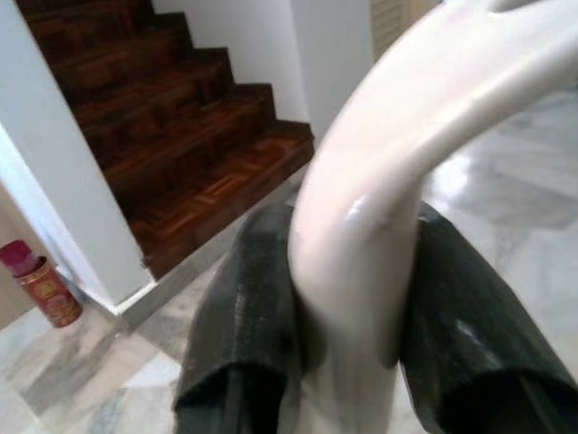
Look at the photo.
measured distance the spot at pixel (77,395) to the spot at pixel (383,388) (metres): 1.170
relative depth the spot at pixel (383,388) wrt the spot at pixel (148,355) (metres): -0.990
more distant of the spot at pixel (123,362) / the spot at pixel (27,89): spot at pixel (123,362)
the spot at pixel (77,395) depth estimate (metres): 1.006
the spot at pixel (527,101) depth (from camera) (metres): 0.074
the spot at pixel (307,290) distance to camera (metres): 0.062
